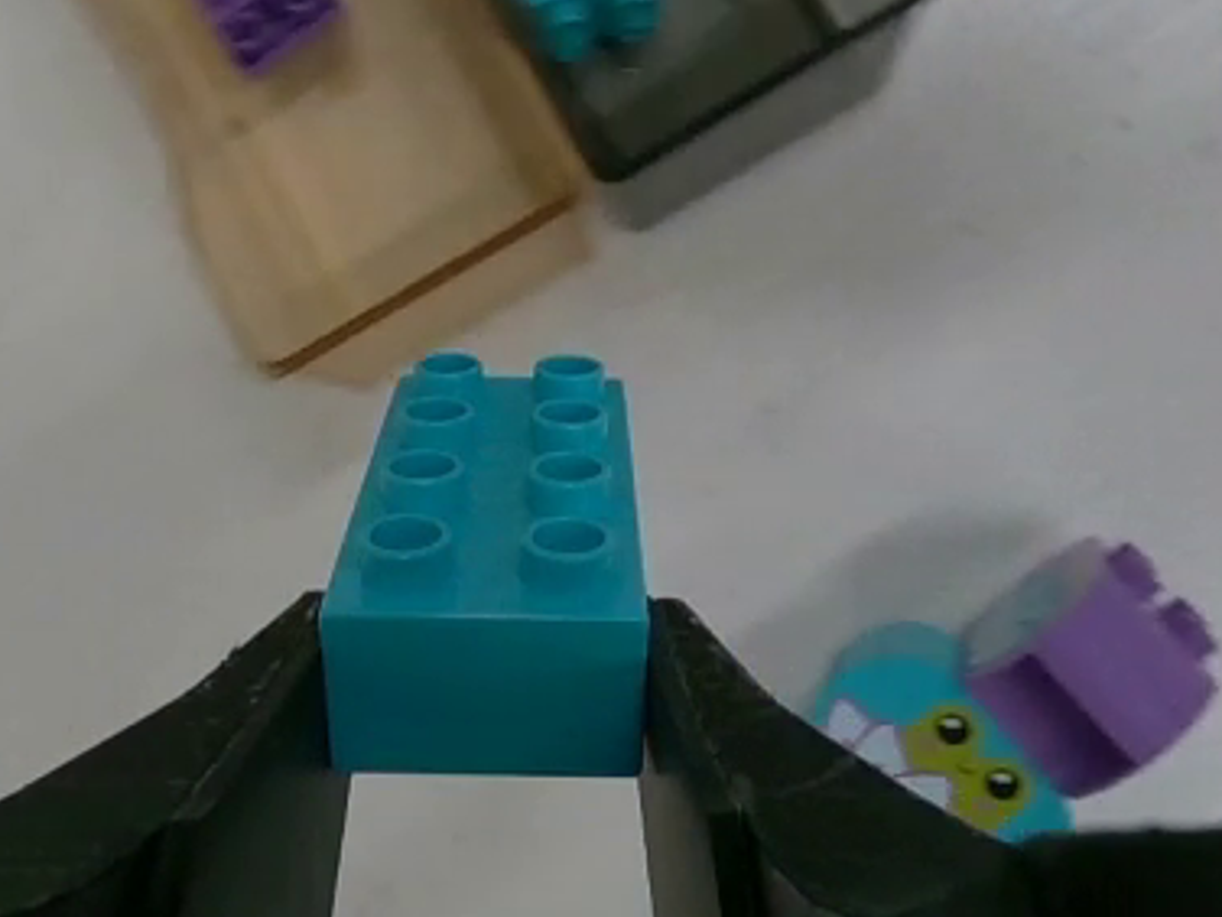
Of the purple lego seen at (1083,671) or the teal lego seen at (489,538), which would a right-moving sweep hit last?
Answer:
The purple lego
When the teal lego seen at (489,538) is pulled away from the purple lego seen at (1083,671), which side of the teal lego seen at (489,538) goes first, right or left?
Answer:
Left
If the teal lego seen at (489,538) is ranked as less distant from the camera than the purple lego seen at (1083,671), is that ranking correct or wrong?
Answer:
Correct
